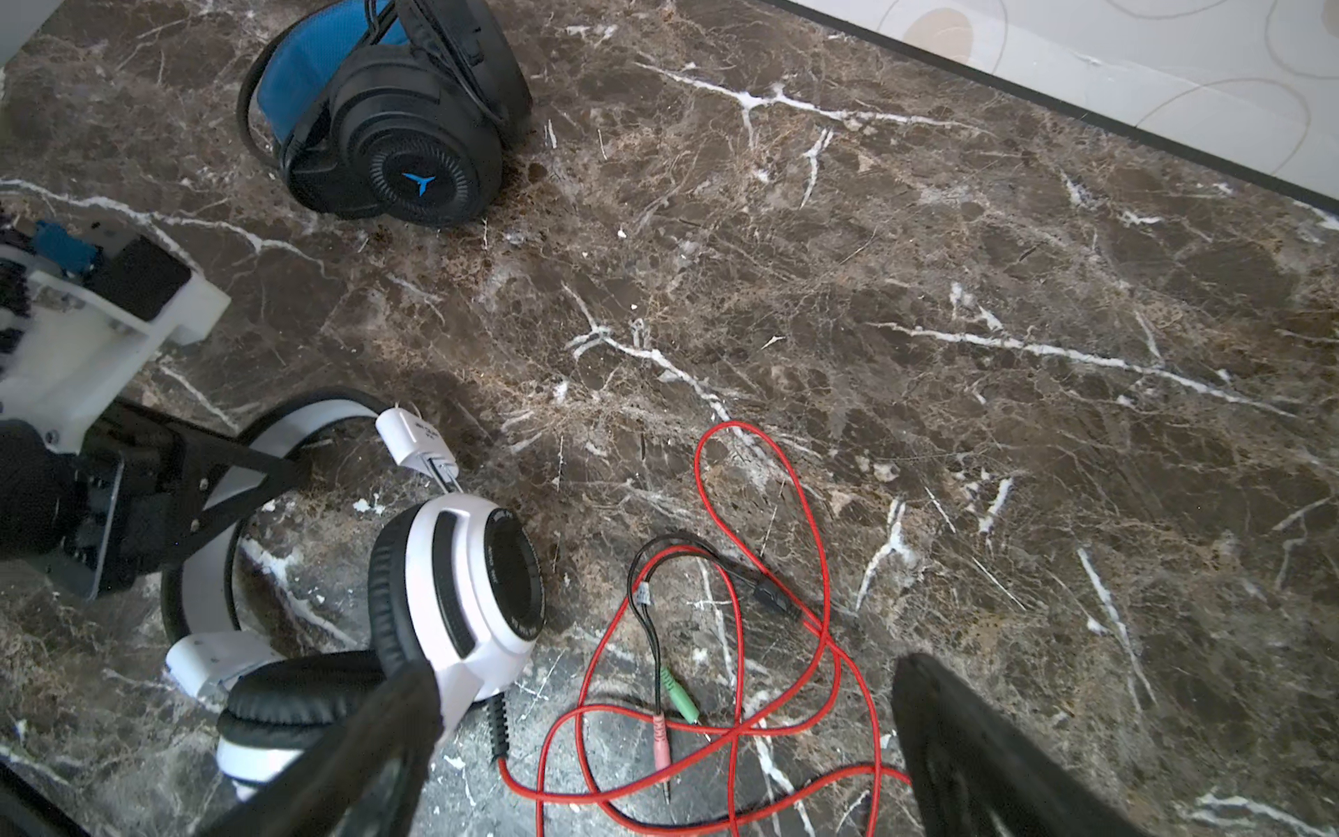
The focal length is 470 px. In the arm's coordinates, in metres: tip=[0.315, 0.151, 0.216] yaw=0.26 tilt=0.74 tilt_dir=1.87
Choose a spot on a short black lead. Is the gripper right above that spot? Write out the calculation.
Short black lead: pixel (646, 579)
Going straight down, the gripper lands at: (675, 595)
Offset right in the picture ≈ -0.016 m
Offset up in the picture ≈ 0.009 m
Picture right, in the arm's axes = (cos(yaw), sin(yaw)) = (cos(0.26), sin(0.26)) = (0.966, 0.257)
Picture up, in the arm's axes = (-sin(yaw), cos(yaw)) = (-0.257, 0.966)
Move = offset right × picture right + offset up × picture up = -0.016 × (0.966, 0.257) + 0.009 × (-0.257, 0.966) = (-0.018, 0.005) m
New position = tip + move = (0.315, 0.151) + (-0.018, 0.005) = (0.297, 0.156) m
Distance to move = √((-0.018)² + 0.005²) = 0.019 m
Lined up (within 0.02 m)? 0.019 < 0.02, so yes
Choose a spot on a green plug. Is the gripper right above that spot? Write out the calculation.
Green plug: pixel (678, 698)
Going straight down, the gripper lands at: (675, 595)
Offset right in the picture ≈ 0.001 m
Offset up in the picture ≈ -0.053 m
Picture right, in the arm's axes = (cos(yaw), sin(yaw)) = (cos(0.26), sin(0.26)) = (0.966, 0.257)
Picture up, in the arm's axes = (-sin(yaw), cos(yaw)) = (-0.257, 0.966)
Move = offset right × picture right + offset up × picture up = 0.001 × (0.966, 0.257) + (-0.053) × (-0.257, 0.966) = (0.015, -0.051) m
New position = tip + move = (0.315, 0.151) + (0.015, -0.051) = (0.330, 0.100) m
Distance to move = √(0.015² + (-0.051)²) = 0.053 m
Lined up (within 0.02 m)? 0.053 ≥ 0.02, so no
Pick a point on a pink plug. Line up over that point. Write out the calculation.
Pink plug: pixel (661, 743)
Going straight down, the gripper lands at: (675, 595)
Offset right in the picture ≈ -0.008 m
Offset up in the picture ≈ -0.074 m
Picture right, in the arm's axes = (cos(yaw), sin(yaw)) = (cos(0.26), sin(0.26)) = (0.966, 0.257)
Picture up, in the arm's axes = (-sin(yaw), cos(yaw)) = (-0.257, 0.966)
Move = offset right × picture right + offset up × picture up = -0.008 × (0.966, 0.257) + (-0.074) × (-0.257, 0.966) = (0.011, -0.074) m
New position = tip + move = (0.315, 0.151) + (0.011, -0.074) = (0.326, 0.077) m
Distance to move = √(0.011² + (-0.074)²) = 0.075 m
Lined up before the move (within 0.02 m)? 0.075 ≥ 0.02, so no
